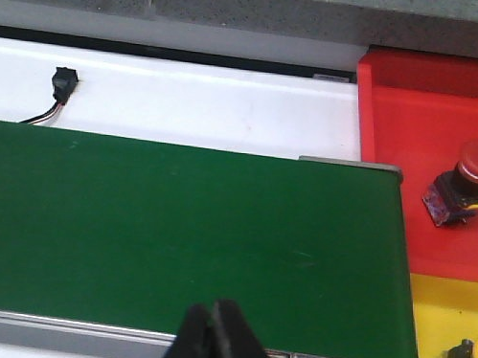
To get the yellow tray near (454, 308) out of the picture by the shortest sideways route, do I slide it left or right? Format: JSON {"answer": "right"}
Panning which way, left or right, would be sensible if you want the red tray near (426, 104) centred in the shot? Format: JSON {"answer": "right"}
